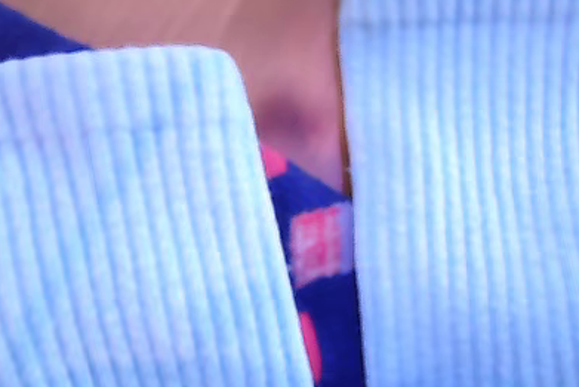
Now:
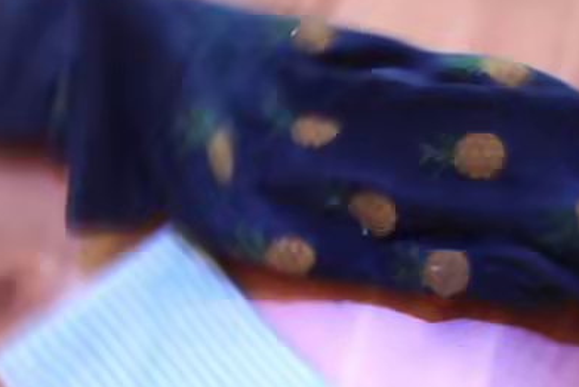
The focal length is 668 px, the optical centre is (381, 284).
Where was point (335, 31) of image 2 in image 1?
out of view
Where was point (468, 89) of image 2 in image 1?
out of view
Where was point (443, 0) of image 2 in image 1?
out of view
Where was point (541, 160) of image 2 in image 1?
out of view
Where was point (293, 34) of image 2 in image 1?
out of view
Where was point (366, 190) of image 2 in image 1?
out of view
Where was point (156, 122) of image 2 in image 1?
out of view
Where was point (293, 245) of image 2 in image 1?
out of view
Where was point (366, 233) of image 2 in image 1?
out of view
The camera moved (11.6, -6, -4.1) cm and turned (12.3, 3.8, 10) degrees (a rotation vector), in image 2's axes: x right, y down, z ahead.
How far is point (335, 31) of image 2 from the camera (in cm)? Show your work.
Same point in image 1: out of view, so can't triangulate
Depth ≈ 23.7 cm
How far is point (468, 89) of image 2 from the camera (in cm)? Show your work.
Same point in image 1: out of view, so can't triangulate
Depth ≈ 21.3 cm
